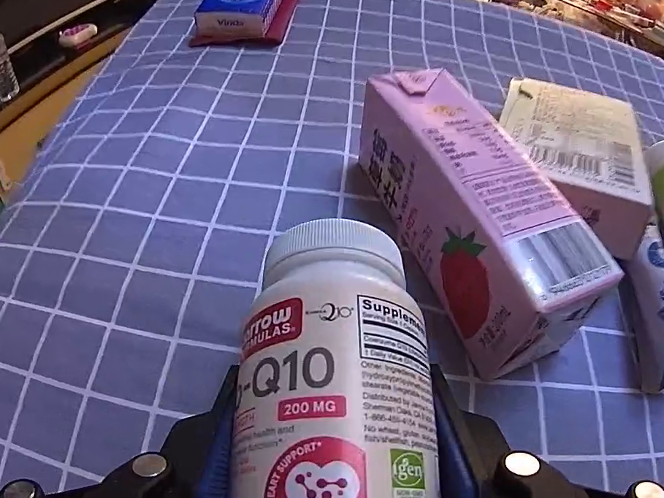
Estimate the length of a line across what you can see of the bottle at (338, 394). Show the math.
Physical span: about 4.1 cm
Edge pixels: (238, 394), (431, 394)
Apparent span = 431 - 238 = 193 px
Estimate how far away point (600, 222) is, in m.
0.15
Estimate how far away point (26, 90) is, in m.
0.90
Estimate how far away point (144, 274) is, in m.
0.16
